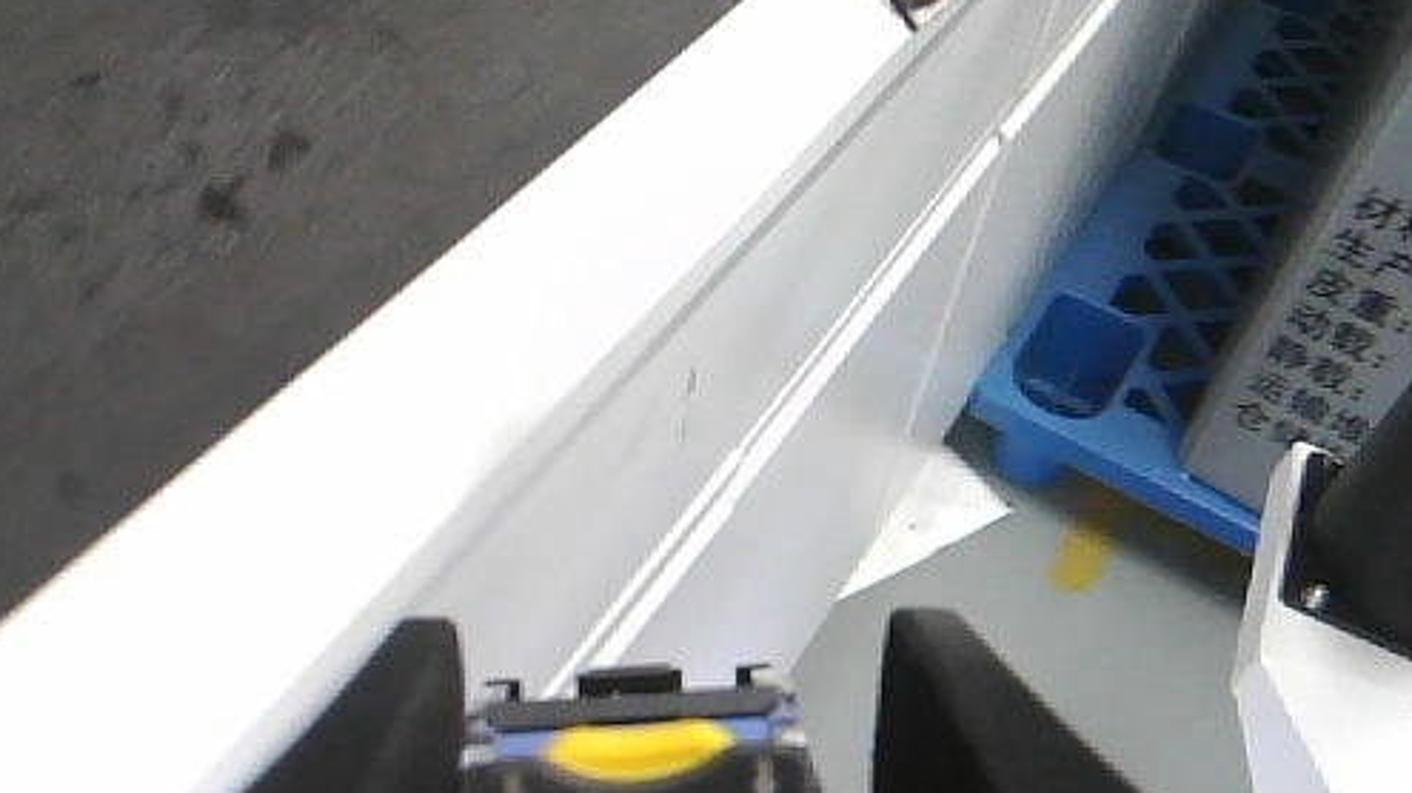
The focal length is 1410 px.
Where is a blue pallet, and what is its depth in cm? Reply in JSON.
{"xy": [1096, 383], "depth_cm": 132.5}
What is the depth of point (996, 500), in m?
1.35
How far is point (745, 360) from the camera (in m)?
0.57
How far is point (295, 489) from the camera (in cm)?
34.7
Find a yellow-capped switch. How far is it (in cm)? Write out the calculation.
Pixel: (620, 754)
Edge pixels: (546, 758), (728, 748)
Span in the image = sqrt((728 - 546)^2 + (758 - 748)^2) = 182 px
Actual span ≈ 1.4 cm
Depth = focal length * actual span / span in the image = 1410 * 1.4 / 182 = 10.8 cm
